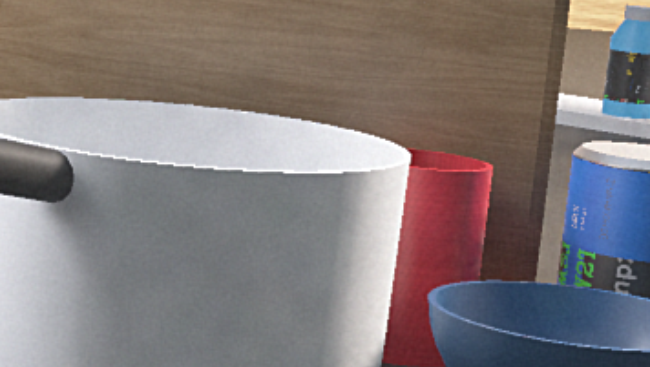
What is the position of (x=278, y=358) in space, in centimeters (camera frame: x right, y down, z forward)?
(-1.9, 7.1, 85.5)

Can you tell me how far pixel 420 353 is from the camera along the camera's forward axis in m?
1.031

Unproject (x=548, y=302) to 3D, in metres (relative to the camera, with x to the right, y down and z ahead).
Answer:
(0.106, 0.057, 1.008)

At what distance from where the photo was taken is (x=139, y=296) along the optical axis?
836mm

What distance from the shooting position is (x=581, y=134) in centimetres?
207.4

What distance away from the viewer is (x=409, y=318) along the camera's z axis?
1.027 meters

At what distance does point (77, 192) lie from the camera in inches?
32.88

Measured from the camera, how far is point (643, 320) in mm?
996

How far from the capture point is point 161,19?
42.62 inches

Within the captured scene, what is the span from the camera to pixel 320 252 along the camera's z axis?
33.71 inches

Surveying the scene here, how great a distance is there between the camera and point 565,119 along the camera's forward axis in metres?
2.139
